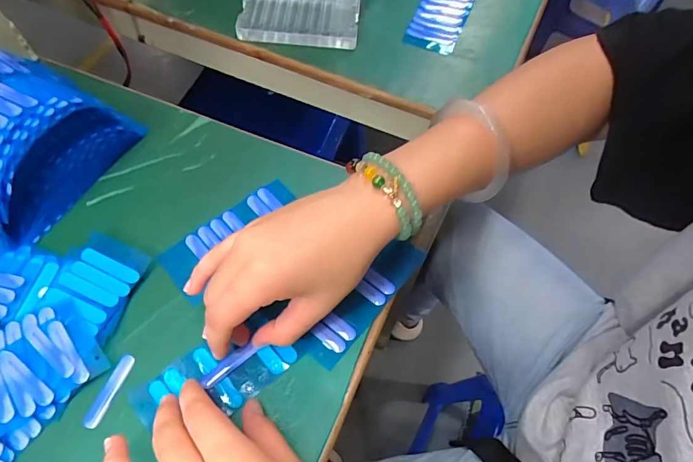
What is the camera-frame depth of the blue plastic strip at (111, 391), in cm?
27.9
